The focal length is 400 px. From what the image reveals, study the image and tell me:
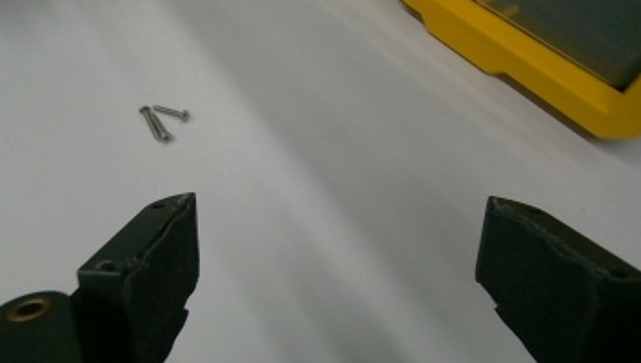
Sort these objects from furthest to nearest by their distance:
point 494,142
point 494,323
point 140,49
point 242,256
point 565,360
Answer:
point 140,49 → point 494,142 → point 242,256 → point 494,323 → point 565,360

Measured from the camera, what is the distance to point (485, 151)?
8.29 inches

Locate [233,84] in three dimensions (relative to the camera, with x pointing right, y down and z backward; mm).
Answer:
(-55, -61, -246)

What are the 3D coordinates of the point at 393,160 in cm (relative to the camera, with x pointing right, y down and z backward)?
(3.8, -1.1, -21.1)

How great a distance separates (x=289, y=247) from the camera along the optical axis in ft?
0.62

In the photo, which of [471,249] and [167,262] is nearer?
[167,262]

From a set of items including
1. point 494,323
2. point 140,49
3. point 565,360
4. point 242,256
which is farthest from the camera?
point 140,49

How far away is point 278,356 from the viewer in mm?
167

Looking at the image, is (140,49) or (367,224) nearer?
(367,224)

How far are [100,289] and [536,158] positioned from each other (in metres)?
0.21

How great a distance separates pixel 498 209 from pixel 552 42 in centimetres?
16.9

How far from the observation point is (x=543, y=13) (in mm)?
217

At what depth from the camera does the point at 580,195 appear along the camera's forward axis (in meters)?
0.20

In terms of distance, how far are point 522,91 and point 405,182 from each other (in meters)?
0.09

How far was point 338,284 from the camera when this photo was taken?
18.1 centimetres

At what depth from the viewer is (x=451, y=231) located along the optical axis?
19.0 centimetres

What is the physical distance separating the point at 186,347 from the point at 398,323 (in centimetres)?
9.4

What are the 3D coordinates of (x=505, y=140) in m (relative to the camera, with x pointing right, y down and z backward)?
(0.097, -0.021, -0.213)

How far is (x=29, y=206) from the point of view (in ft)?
0.69

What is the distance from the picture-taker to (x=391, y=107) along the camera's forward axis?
0.749ft

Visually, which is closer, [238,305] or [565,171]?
[238,305]

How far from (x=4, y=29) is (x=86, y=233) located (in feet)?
0.68

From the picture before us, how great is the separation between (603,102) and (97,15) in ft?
1.09
